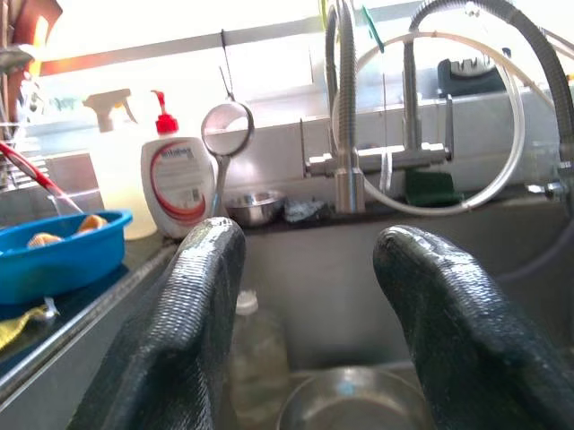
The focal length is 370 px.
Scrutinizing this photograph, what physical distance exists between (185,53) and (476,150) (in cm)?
43.1

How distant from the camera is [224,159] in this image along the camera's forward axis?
1.591ft

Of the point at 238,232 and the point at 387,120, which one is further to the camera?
the point at 387,120

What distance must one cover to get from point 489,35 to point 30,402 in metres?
0.627

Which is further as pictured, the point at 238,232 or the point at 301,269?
the point at 301,269

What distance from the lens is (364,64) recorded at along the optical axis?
1.455 feet

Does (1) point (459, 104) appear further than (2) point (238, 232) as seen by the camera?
Yes

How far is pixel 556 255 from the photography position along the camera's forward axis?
45.8 cm

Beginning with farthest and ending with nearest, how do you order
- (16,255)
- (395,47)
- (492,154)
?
(492,154) > (395,47) > (16,255)

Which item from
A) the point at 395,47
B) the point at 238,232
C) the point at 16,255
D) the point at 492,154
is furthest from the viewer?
the point at 492,154

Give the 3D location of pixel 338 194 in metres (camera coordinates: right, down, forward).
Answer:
(0.036, -0.015, 0.280)

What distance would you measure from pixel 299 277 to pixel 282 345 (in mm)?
90

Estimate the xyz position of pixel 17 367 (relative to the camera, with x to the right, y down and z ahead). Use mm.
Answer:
(-177, 99, 228)

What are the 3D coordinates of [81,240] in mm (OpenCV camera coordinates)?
(-193, 24, 324)

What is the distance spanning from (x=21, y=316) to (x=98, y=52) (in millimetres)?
390

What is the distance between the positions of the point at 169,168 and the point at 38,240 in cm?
16.7

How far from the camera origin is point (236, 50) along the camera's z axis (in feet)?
1.680

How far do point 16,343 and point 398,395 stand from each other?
0.419 m

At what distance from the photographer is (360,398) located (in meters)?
0.465

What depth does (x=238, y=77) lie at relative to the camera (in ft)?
1.798

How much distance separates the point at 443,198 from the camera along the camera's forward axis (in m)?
0.449

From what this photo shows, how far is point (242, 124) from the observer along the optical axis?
0.491 metres

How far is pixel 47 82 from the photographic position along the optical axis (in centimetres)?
52.7
